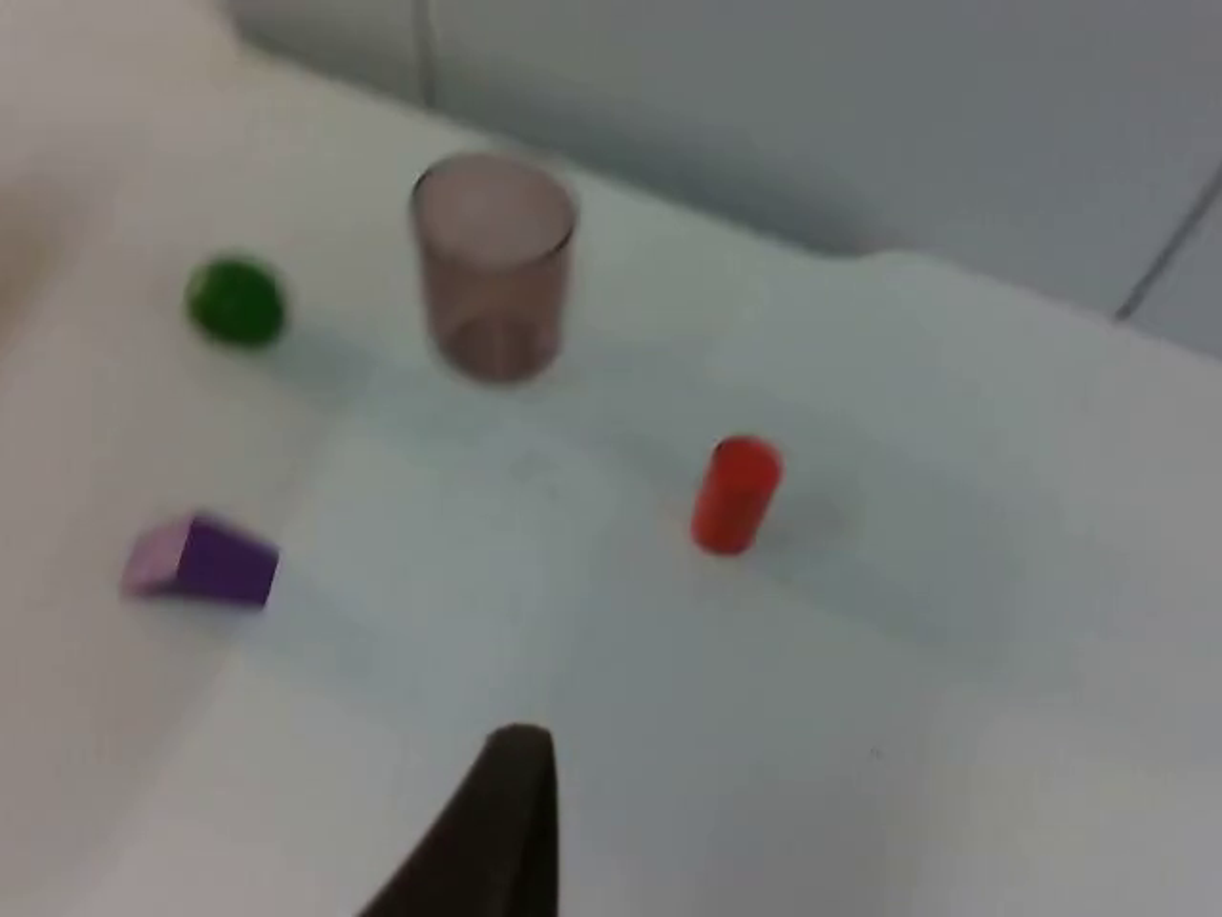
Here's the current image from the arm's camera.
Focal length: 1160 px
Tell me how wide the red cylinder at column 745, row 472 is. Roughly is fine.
approximately 1 inch
